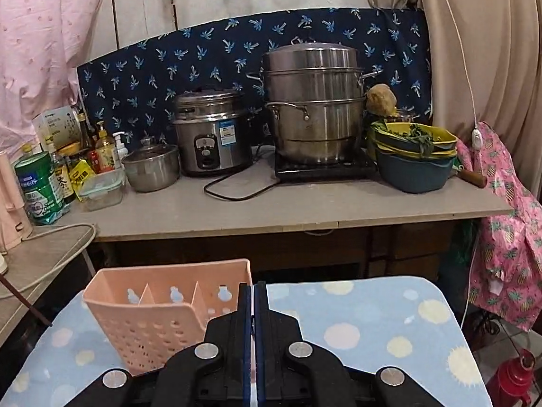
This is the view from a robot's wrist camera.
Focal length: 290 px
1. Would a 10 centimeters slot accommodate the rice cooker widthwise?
No.
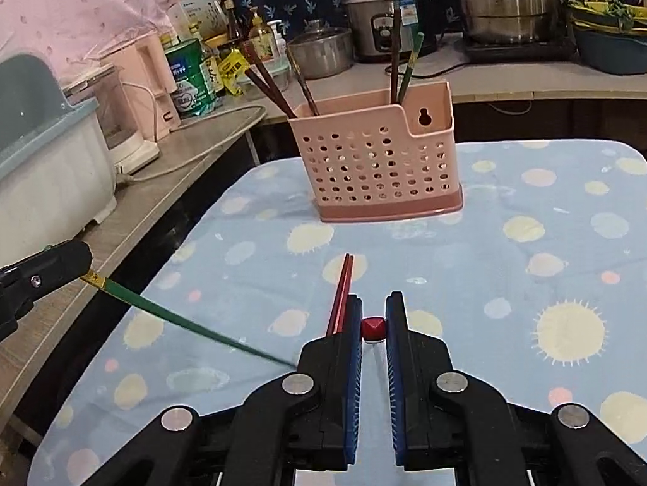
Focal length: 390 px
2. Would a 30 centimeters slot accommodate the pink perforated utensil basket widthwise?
Yes.
